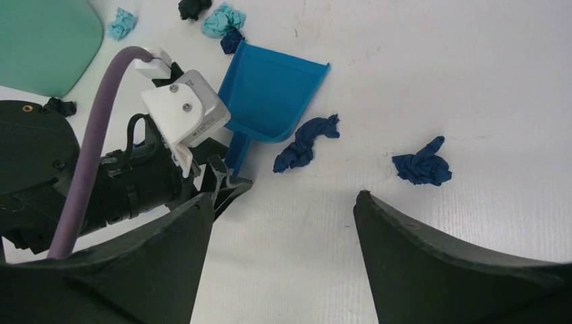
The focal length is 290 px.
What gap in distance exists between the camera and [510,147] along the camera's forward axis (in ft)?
0.845

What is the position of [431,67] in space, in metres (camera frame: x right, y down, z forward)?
(0.152, -0.096, 0.294)

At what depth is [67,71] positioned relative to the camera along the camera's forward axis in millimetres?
502

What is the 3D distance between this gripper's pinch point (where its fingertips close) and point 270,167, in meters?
0.202

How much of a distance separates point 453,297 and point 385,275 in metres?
0.044

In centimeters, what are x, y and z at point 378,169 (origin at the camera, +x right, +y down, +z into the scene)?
(9.9, 0.8, 30.1)

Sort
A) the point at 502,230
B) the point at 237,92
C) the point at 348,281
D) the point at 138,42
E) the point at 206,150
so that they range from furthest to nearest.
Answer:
the point at 138,42, the point at 237,92, the point at 206,150, the point at 348,281, the point at 502,230

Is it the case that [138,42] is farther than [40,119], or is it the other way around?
[138,42]

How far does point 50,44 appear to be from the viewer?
0.453 metres

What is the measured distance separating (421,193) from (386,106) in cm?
9.6

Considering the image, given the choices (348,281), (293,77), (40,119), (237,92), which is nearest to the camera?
(40,119)

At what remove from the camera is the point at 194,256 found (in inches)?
4.60

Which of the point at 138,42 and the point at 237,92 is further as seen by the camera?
the point at 138,42

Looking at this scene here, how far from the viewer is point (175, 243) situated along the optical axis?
0.321ft

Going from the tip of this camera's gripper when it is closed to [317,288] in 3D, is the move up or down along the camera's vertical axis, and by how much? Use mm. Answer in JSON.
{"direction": "down", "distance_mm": 118}

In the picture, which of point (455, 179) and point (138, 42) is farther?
point (138, 42)

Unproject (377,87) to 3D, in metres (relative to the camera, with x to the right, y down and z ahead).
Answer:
(0.102, -0.081, 0.313)

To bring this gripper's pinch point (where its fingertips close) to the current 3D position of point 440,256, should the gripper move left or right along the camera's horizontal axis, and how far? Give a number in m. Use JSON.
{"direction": "right", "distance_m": 0.040}

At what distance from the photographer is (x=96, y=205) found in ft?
0.720

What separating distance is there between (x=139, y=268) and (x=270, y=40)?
353 mm

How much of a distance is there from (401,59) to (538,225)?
0.651ft

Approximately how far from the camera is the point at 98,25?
504 mm

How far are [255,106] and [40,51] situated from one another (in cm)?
36.8

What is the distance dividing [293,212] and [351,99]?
143 mm

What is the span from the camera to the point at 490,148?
264 mm

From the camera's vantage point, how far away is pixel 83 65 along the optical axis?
513 millimetres

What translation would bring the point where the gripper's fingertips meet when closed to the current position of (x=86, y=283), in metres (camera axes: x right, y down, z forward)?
(-0.036, 0.006, -0.095)
